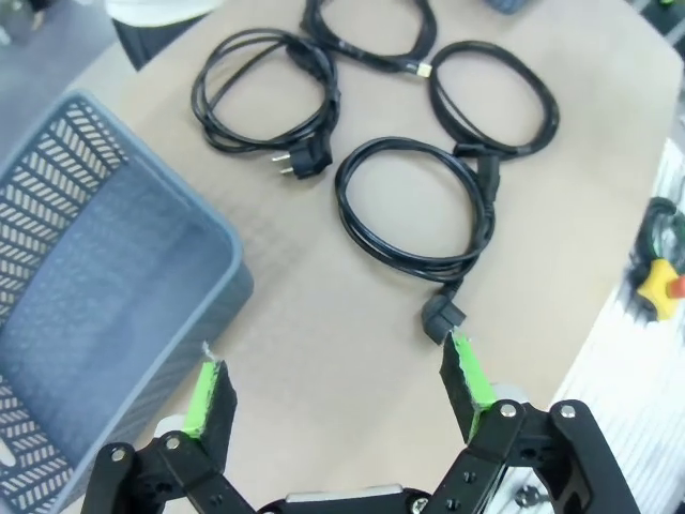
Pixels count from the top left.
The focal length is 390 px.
Depth to the spot at (108, 190), please. Give it in centimetres.
35.3 cm
how far away is the spot at (574, 69) from the camera in this shot
Give it in centimetres.
43.3 cm
Which one is more distant from the lens: the spot at (622, 187) or the spot at (602, 477)?
the spot at (622, 187)
